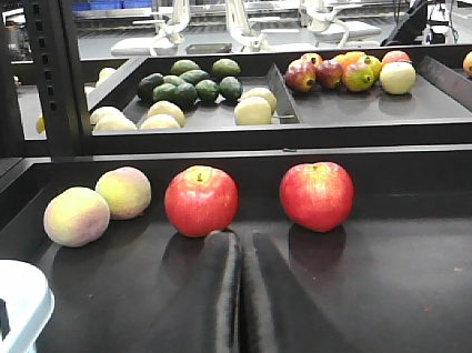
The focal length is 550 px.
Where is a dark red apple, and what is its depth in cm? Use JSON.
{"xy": [315, 191], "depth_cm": 70.0}
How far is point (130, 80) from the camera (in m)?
1.415
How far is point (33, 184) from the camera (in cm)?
83.4
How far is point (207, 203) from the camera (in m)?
0.698
